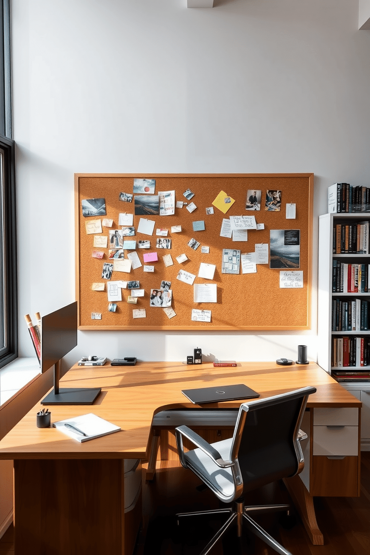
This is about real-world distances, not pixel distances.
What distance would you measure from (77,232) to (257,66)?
1.71 m

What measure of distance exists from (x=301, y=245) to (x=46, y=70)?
2162mm

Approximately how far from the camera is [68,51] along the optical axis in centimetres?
295

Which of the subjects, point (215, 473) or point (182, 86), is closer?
point (215, 473)

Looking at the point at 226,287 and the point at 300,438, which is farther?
the point at 226,287

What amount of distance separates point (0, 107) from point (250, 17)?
1827 millimetres

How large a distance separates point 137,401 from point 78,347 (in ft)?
3.37

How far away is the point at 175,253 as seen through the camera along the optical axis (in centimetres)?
300

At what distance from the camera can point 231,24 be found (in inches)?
116

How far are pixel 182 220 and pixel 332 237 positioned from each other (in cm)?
101

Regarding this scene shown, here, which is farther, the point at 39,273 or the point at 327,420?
the point at 39,273

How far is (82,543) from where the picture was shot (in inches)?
67.3

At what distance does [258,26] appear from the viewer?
116 inches

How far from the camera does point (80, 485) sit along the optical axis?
1.71 meters

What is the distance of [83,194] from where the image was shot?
9.75 ft

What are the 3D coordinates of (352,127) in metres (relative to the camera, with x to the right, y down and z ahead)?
(1.18, -1.06, 2.99)

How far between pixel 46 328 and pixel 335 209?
1.98m

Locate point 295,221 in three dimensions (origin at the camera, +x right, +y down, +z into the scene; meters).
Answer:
(0.77, -0.39, 2.99)

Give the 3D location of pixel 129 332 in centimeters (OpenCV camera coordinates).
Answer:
(-39, 39, 303)

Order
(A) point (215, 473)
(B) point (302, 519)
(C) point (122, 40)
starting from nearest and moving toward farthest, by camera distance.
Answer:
(A) point (215, 473)
(B) point (302, 519)
(C) point (122, 40)

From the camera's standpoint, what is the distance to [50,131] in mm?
2979

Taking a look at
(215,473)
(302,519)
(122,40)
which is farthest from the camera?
(122,40)

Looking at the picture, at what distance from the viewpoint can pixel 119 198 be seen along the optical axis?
2973 mm
